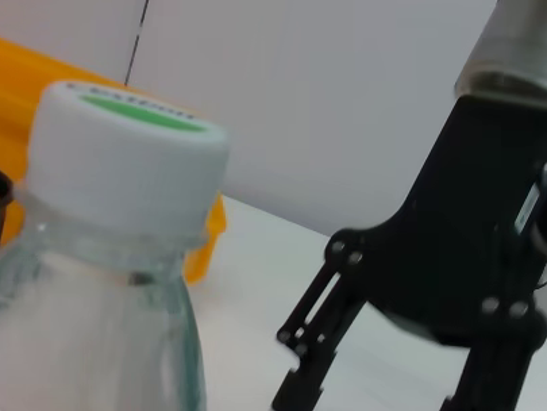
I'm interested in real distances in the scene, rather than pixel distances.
dist point (166, 221) to point (24, 150):
11.0 inches
point (255, 372) depth value:
18.5 inches
point (58, 98) distance to camera:
5.2 inches
point (24, 150) depth value:
15.5 inches
lens-to-point (413, 400) distance:
19.6 inches
range to point (166, 221):
5.3 inches
point (400, 83) distance from lens:
31.2 inches
